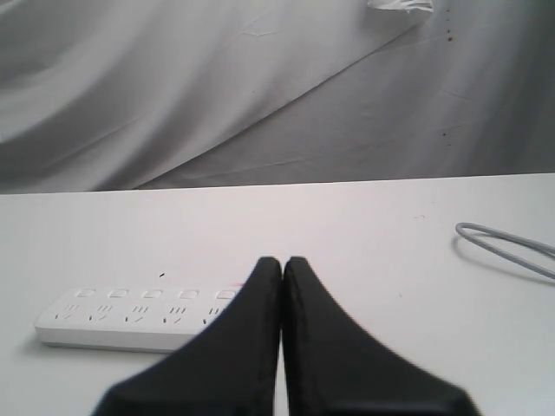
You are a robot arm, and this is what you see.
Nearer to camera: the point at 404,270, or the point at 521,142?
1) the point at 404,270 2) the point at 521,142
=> 1
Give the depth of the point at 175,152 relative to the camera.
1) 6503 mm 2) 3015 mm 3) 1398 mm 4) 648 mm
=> 3
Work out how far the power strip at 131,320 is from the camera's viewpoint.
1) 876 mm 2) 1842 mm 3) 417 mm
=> 3
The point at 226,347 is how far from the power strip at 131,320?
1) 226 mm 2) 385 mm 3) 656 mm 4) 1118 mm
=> 2
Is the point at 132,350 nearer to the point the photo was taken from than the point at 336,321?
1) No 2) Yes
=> 1
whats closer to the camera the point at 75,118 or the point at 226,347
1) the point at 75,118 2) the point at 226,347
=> 2
